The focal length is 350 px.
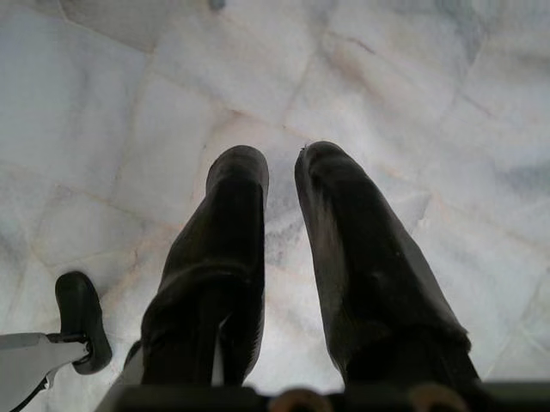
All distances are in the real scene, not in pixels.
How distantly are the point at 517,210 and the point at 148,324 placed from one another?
2.628 feet

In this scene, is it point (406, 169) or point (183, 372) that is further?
point (406, 169)

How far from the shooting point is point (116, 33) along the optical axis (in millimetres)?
644

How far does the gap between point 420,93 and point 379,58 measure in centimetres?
10.5

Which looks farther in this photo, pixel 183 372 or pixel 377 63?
pixel 377 63

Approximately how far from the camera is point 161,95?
651mm

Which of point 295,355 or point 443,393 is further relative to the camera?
point 295,355

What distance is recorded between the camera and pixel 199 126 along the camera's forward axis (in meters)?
0.66

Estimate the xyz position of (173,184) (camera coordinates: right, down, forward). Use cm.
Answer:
(-19.5, -3.5, 65.8)

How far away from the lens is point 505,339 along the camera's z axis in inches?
28.24

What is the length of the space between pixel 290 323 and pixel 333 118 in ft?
1.34

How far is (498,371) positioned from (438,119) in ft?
1.77

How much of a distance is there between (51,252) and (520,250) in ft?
3.04

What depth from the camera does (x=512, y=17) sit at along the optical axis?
0.67 meters

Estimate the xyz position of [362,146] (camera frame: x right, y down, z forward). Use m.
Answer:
(0.168, -0.111, 0.673)

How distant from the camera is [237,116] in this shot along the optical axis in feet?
2.16

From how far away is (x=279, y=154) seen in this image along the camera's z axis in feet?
2.18

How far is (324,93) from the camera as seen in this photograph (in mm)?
663

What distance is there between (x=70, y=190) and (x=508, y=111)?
86.5 centimetres

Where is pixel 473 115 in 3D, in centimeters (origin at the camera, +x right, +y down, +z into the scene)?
(38.8, -17.4, 67.8)

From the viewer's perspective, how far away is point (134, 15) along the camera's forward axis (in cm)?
64.3
